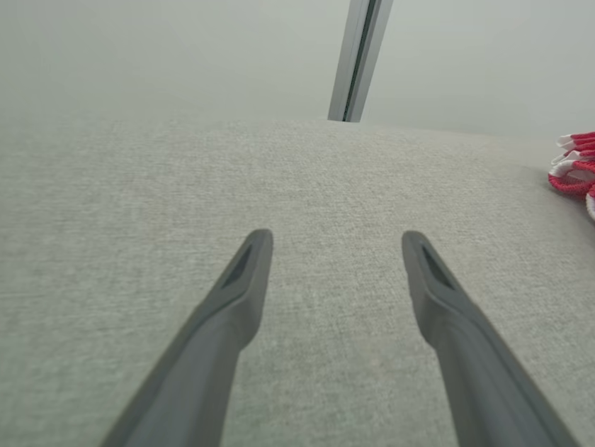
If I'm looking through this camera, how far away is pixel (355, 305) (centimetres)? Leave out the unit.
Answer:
14.1
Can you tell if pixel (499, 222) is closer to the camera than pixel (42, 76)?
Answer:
Yes
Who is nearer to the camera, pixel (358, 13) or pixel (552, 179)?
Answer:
pixel (552, 179)
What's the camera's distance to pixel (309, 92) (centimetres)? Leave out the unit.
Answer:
58.2
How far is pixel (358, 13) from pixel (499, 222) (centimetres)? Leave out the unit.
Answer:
45.3
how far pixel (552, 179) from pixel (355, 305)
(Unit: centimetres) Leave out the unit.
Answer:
21.3
